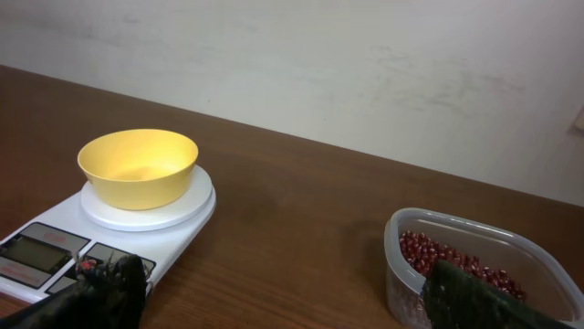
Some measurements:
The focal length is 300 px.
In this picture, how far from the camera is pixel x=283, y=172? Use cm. Estimated at 50.2 centimeters.
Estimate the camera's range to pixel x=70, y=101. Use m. About 0.634 meters.
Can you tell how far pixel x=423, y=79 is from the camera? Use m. Estimated at 0.531 meters.
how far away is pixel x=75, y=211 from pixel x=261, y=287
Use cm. Approximately 21.5 centimeters.
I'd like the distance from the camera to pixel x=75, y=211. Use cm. Somewhere near 31.5 centimeters.
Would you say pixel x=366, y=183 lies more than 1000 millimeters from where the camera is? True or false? False
